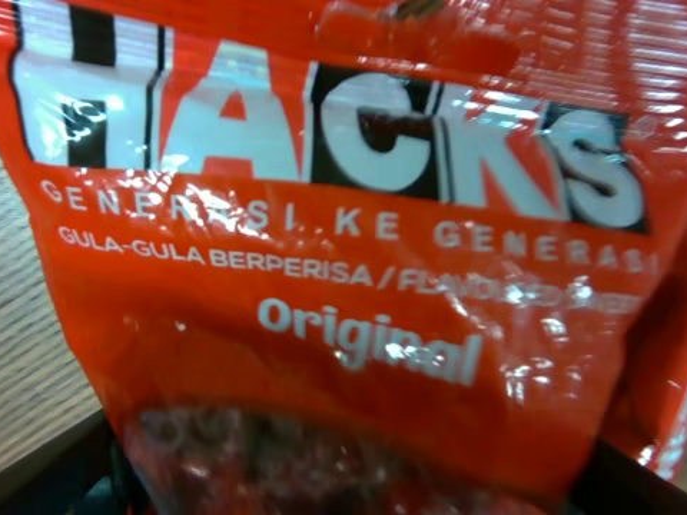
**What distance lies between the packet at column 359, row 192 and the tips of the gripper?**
5.4 cm

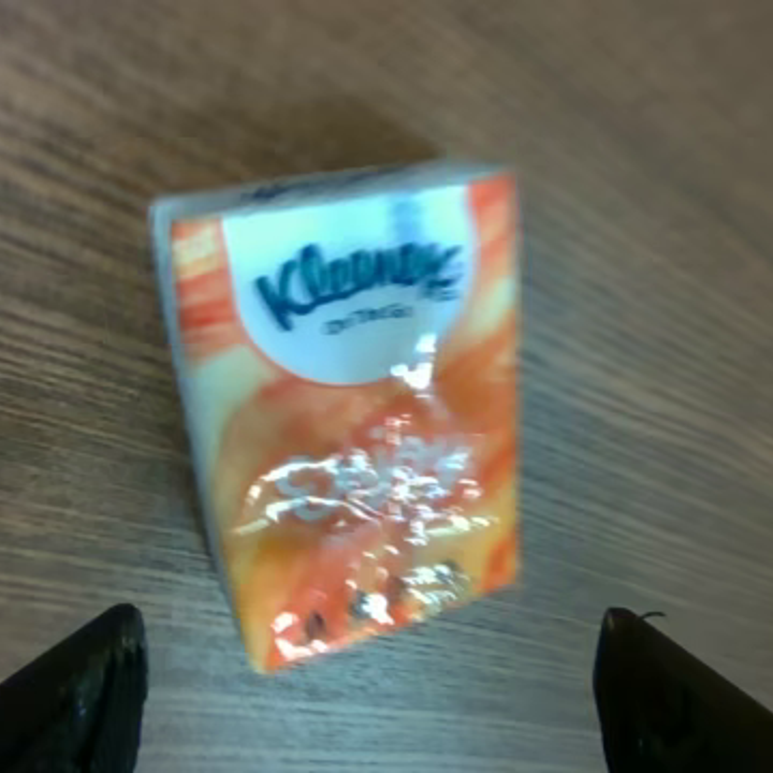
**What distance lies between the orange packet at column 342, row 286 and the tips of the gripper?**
4.8 cm

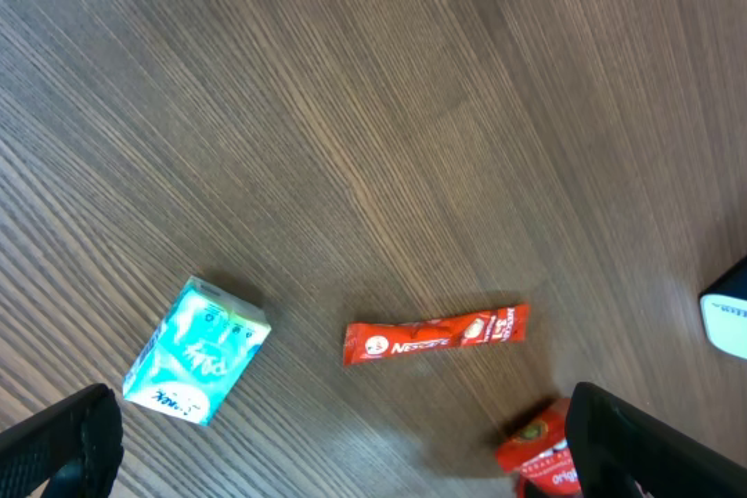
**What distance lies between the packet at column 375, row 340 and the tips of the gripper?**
20.5 cm

